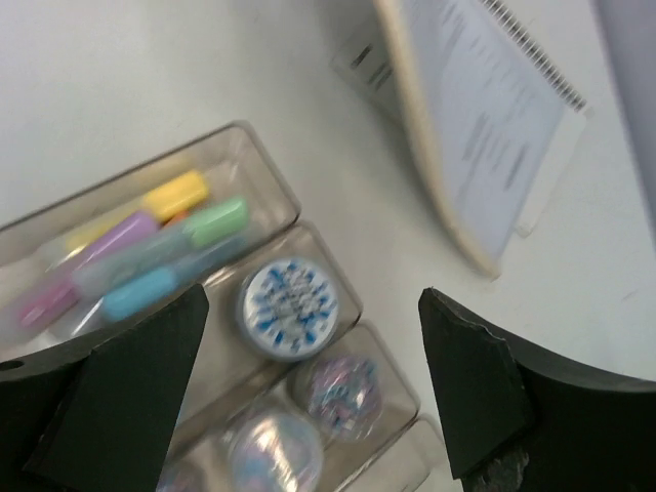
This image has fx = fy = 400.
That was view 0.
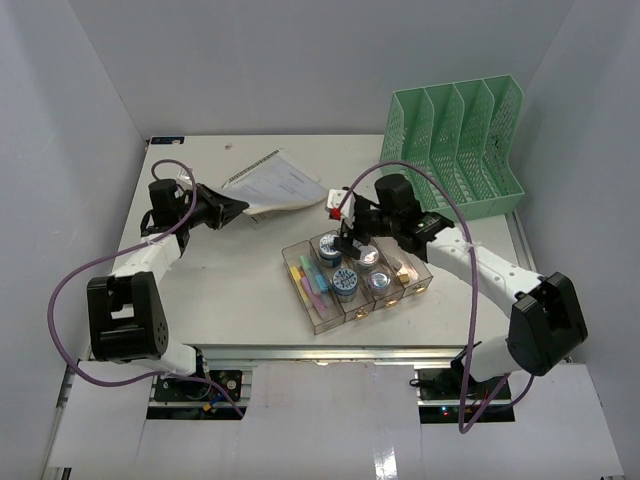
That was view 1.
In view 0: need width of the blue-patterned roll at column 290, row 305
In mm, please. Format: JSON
{"result_mm": 62}
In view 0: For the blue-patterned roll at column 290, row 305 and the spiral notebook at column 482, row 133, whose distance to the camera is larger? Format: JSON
{"result": "spiral notebook"}
